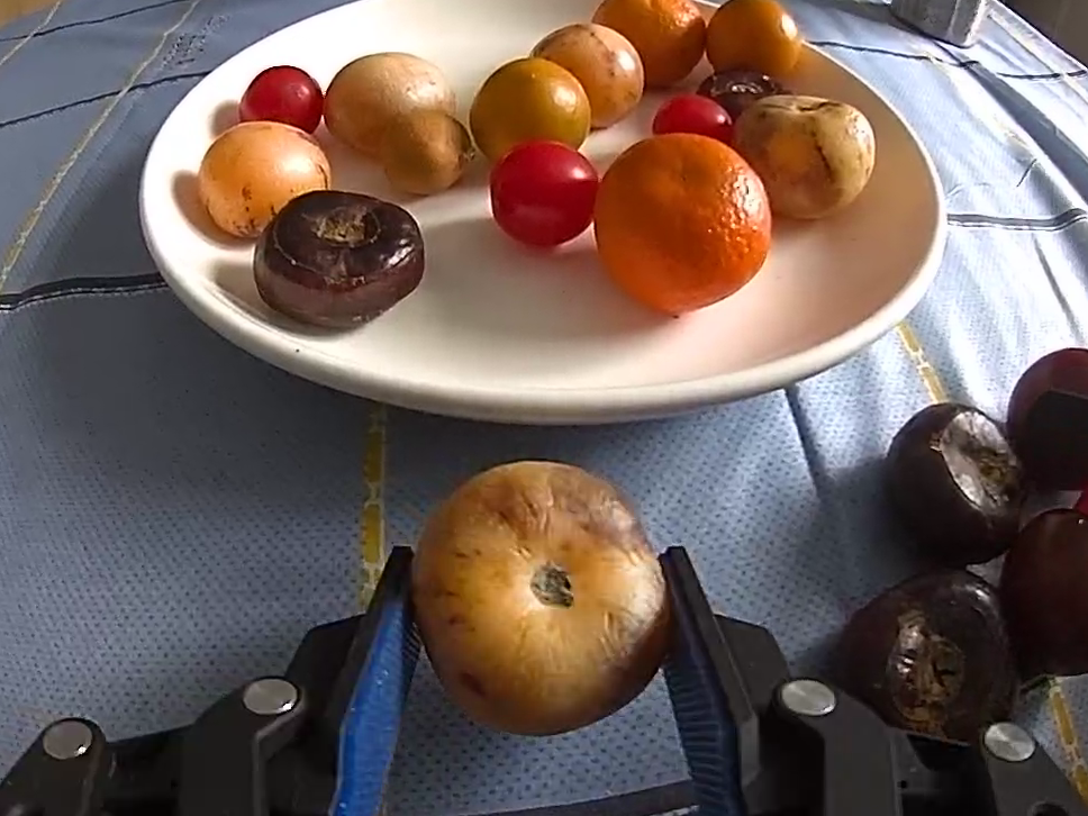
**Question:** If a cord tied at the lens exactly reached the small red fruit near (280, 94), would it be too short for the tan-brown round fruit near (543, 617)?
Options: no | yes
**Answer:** no

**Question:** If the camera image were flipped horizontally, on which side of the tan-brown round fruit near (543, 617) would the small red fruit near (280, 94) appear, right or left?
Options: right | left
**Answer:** right

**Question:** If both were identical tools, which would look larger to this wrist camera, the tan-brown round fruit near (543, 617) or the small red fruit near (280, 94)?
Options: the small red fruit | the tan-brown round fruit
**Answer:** the tan-brown round fruit

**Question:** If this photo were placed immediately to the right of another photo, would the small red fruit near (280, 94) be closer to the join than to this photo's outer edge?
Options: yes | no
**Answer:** yes

